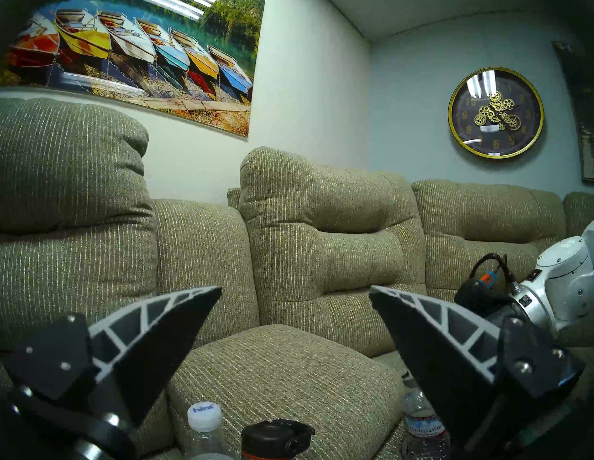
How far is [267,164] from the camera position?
690mm

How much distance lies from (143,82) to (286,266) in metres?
0.787

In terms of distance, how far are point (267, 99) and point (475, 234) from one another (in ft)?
3.646

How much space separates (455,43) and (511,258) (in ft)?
5.009

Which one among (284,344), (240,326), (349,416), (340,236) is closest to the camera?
(349,416)

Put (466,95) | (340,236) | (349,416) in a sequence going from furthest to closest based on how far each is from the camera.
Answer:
(466,95) → (340,236) → (349,416)

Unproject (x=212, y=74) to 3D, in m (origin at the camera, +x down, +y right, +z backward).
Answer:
(-0.632, -0.344, -0.865)

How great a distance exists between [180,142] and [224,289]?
0.580 meters

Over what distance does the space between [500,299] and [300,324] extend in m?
0.476

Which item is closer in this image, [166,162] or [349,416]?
[349,416]

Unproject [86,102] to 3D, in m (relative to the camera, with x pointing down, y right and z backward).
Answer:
(-0.396, -0.657, -0.571)

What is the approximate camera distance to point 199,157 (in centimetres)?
87.3

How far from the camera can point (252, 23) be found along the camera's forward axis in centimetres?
95.0

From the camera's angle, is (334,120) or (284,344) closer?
(284,344)

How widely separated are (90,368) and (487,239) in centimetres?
118.0

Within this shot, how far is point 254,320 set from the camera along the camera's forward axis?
64.1 cm

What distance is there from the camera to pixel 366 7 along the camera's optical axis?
4.522 feet

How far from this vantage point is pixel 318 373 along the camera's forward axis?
36.1cm

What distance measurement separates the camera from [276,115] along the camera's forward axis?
44.33 inches

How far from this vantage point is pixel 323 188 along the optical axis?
73.4 centimetres

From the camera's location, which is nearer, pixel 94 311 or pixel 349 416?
pixel 349 416

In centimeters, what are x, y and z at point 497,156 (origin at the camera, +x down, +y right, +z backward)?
(-41.9, 114.3, -114.8)

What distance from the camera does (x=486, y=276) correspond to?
25.6 centimetres
